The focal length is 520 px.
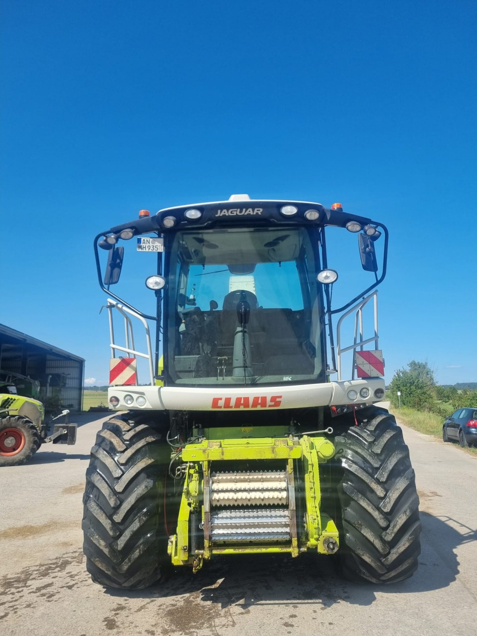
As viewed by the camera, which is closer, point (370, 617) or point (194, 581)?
point (370, 617)

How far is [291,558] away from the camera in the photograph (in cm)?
502

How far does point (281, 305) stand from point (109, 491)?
2.12 metres

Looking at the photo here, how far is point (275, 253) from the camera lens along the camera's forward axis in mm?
4730

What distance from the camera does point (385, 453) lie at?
4070mm

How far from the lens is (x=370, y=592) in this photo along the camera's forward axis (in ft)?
13.2

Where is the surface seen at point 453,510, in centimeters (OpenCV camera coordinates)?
(314, 281, 755)

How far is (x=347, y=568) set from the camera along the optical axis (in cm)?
405

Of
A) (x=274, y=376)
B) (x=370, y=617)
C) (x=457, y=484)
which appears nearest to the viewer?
(x=370, y=617)

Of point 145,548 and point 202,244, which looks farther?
point 202,244

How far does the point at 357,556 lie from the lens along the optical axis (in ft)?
12.8

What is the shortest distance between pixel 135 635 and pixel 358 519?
1755mm

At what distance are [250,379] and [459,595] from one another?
234cm

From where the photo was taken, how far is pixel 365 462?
4.03 meters

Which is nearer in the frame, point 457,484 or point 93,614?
point 93,614

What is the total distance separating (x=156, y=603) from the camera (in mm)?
3910

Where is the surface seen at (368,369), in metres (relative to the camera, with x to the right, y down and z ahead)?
(1.13, 0.45, 4.50)

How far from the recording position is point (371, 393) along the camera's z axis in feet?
14.2

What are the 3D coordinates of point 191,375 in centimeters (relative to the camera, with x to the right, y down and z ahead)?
(-41, 50, 452)

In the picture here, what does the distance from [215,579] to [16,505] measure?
5.08 metres

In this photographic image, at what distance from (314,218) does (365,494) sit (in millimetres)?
2310

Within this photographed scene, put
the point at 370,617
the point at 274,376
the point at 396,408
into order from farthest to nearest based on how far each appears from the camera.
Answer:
the point at 396,408
the point at 274,376
the point at 370,617

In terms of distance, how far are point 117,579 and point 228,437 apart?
54.8 inches
